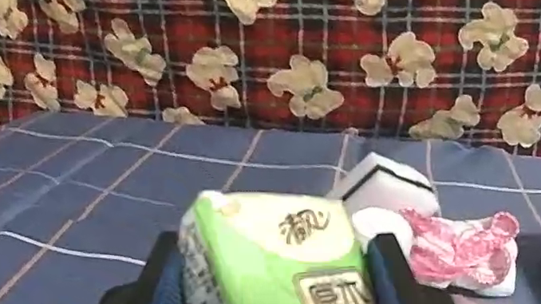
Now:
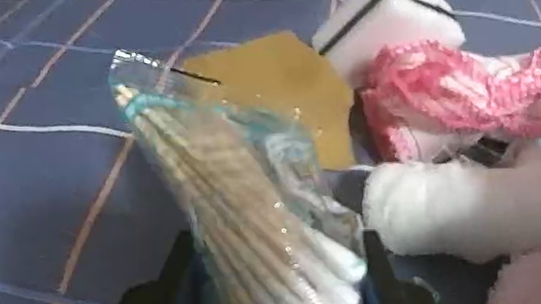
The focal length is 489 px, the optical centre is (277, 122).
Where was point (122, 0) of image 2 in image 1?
[156, 157]
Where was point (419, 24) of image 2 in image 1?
[401, 196]
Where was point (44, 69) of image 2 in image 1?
[89, 207]
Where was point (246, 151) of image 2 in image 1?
hidden
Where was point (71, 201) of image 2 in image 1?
out of view
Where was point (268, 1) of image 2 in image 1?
[282, 170]
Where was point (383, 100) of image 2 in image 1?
hidden
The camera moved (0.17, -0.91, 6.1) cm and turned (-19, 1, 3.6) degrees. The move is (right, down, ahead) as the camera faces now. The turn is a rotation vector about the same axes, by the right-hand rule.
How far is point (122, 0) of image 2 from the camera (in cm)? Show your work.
In image 1: (156, 157)
Lens distortion: too large to triangulate
Depth ≈ 37.5 cm
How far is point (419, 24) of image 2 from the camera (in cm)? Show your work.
In image 1: (401, 196)
Lens distortion: too large to triangulate
Depth ≈ 20.4 cm
